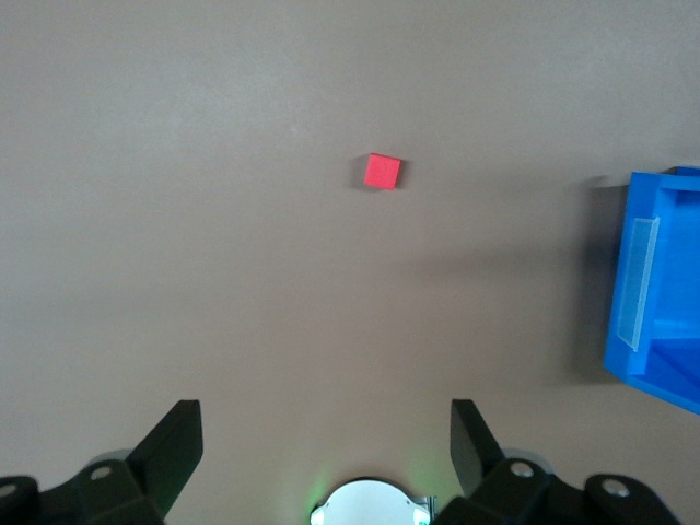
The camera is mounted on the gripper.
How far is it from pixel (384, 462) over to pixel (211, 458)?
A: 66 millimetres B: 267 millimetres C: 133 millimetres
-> B
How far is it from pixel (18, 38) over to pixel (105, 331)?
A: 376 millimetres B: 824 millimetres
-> A
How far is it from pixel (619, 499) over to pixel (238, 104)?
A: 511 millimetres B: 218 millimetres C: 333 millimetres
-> A
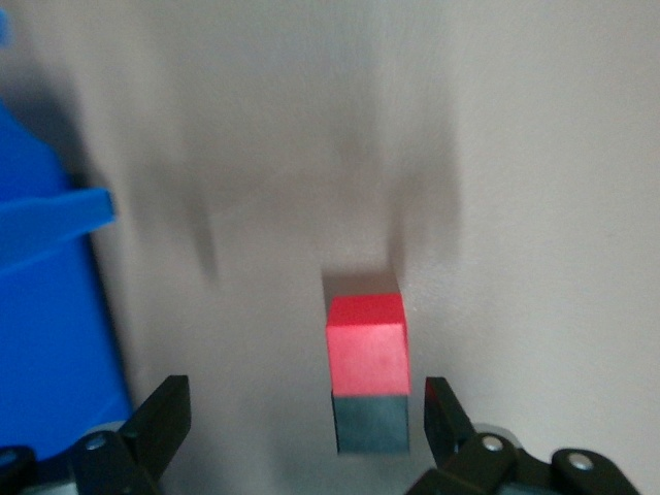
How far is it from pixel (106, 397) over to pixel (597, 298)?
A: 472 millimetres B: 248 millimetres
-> B
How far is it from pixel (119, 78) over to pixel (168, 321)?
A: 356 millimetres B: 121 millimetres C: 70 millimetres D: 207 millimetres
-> B
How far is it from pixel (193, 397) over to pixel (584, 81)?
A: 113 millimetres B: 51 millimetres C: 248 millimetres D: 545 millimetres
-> C
